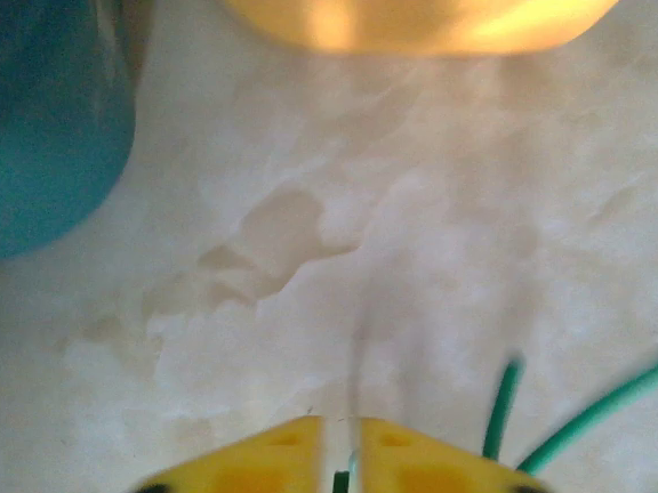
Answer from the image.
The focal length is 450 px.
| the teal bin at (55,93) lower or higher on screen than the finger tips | higher |
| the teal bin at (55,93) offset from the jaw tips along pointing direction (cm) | 1.3 |
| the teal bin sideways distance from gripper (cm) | left by 4.9 |
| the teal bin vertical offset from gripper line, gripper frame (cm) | up by 6.7 |
